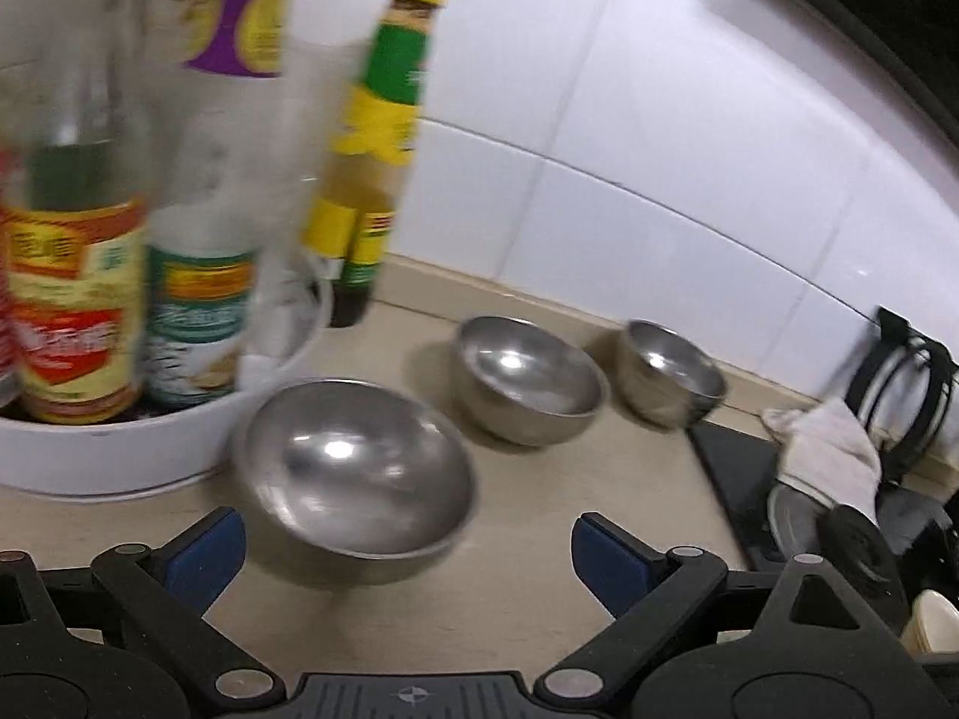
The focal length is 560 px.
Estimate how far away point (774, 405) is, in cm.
54.9
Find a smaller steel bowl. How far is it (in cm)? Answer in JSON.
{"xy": [668, 381], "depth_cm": 41.4}
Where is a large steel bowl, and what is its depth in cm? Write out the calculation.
Position in the image: (349, 466)
Edges: (241, 424), (470, 516)
Size in the image = √((470 - 241)² + (516 - 424)²) = 247 px
True size ≈ 11.3 cm
Depth = focal length × true size / size in the image = 560 × 11.3 / 247 = 25.6 cm
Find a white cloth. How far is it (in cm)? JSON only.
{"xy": [830, 459], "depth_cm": 46.8}
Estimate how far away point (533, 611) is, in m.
0.27
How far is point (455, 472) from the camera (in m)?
0.28
